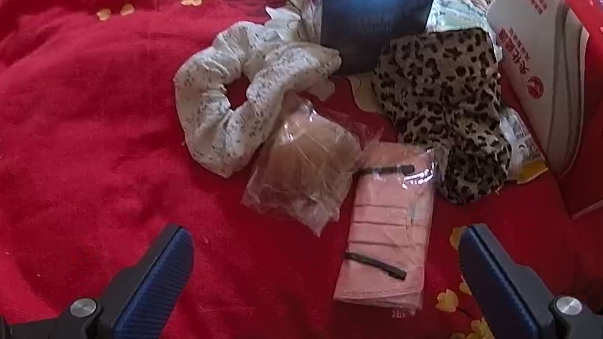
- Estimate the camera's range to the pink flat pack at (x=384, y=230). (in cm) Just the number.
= 18.8
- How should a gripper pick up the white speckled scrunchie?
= Pinch the soft fabric gently
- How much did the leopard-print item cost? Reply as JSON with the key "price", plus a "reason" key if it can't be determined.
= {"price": null, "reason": "The photo doesn't show what it cost."}
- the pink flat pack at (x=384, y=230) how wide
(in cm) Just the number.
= 4.3
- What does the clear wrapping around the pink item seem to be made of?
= It seems to be made of thin, transparent plastic.
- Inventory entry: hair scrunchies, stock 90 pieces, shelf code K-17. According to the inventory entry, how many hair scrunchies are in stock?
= The entry lists 90 pieces in stock.
